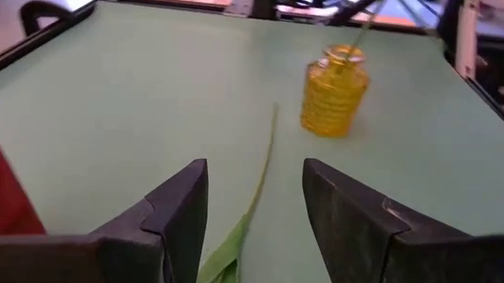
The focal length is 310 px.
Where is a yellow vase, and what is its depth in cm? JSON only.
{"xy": [332, 94], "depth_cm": 33.9}
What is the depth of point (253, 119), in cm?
39.4
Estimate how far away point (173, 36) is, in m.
0.572
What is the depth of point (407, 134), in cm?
38.9
